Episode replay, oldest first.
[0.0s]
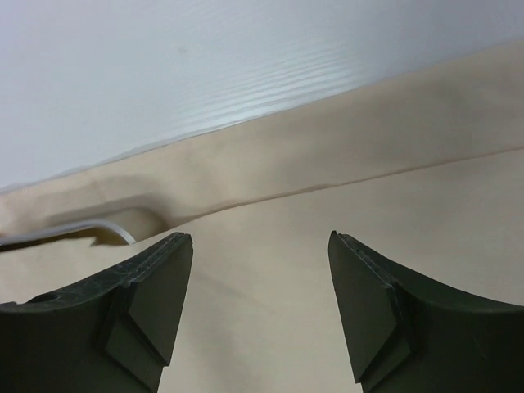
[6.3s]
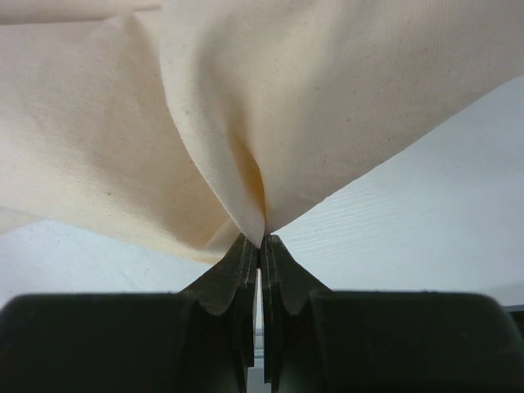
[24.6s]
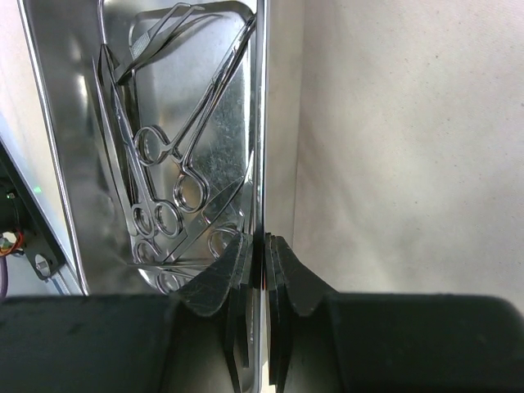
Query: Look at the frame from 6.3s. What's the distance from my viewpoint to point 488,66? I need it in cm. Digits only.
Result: 14.8
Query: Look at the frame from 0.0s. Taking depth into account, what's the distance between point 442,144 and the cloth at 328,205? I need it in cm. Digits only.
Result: 7.3
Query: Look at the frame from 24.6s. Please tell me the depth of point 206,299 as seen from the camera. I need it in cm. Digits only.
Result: 7.2
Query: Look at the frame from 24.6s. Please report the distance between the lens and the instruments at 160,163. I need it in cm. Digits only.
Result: 21.2
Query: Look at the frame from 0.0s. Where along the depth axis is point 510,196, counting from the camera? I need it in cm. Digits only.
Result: 17.4
